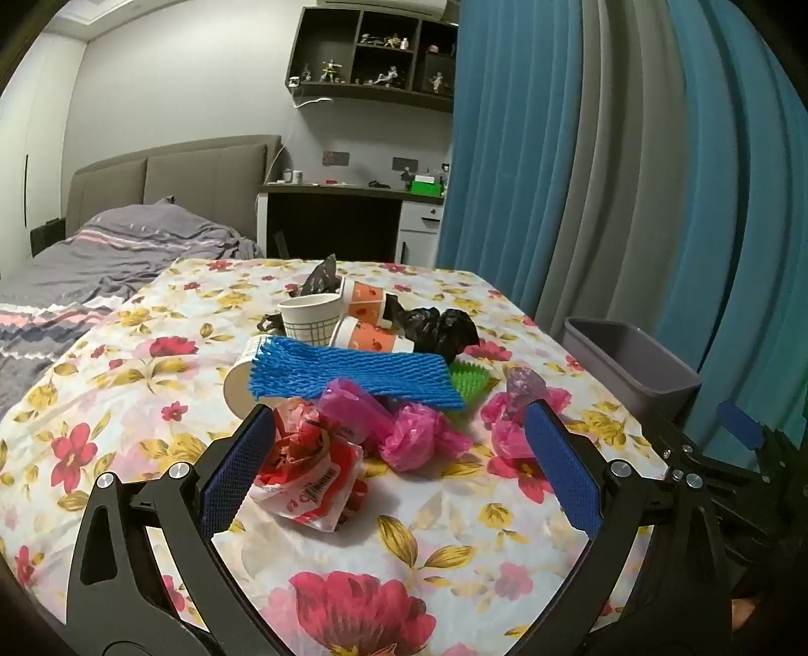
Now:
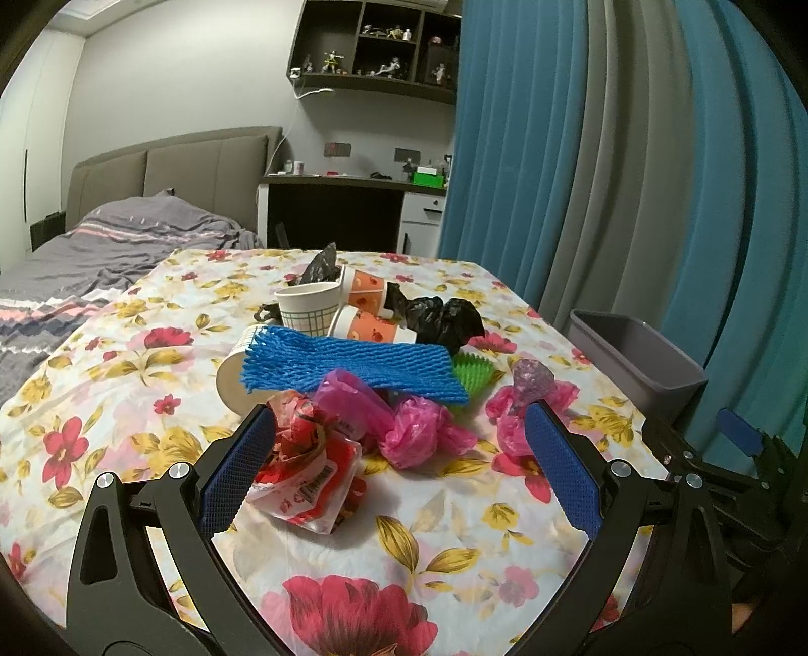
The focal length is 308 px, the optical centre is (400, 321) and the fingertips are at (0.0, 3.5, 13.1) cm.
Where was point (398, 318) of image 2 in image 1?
[396, 328]
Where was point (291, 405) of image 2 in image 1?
[297, 411]
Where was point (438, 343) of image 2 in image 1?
[435, 352]
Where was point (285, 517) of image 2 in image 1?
[291, 517]
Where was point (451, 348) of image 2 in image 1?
[448, 357]
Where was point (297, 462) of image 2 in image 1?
[303, 465]
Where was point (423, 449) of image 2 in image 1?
[422, 452]
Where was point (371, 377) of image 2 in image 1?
[372, 385]
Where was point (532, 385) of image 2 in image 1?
[524, 392]
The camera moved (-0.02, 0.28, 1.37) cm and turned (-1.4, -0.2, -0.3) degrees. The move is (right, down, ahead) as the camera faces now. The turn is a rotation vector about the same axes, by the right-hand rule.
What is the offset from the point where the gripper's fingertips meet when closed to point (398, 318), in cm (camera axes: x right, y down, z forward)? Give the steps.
In image 1: (396, 328)
Lens distortion: small
Corrected for the turn = (396, 328) rotated by (1.4, 0.2, 0.3) degrees = (397, 320)
Disparity in y = 320 - 318 = 2 px, too small to triangulate
Depth ~ 32.9 cm
Right of the camera = (x - centre x) * depth / focal length = (398 - 400) * 32.9 / 308 = -0.2 cm
Down from the camera = (y - centre y) * depth / focal length = (318 - 321) * 32.9 / 308 = -0.3 cm
Offset = (right, down, depth) - fingertips = (-0.2, -0.3, 32.9) - (0.0, 3.5, 13.1) = (-0.2, -3.8, 19.8) cm
Would closing now pinch that exact spot? no
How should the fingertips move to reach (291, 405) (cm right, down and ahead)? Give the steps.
In image 1: (297, 411)
Lens distortion: small
Corrected for the turn = (297, 411) rotated by (1.4, 0.2, 0.3) degrees = (298, 402)
Disparity in x = 298 - 291 = 7 px, too small to triangulate
Depth ~ 16.1 cm
Right of the camera ~ -6.2 cm
Down from the camera ~ 4.7 cm
Offset = (right, down, depth) - fingertips = (-6.2, 4.7, 16.1) - (0.0, 3.5, 13.1) = (-6.2, 1.2, 3.0) cm
Would closing now pinch that exact spot? no
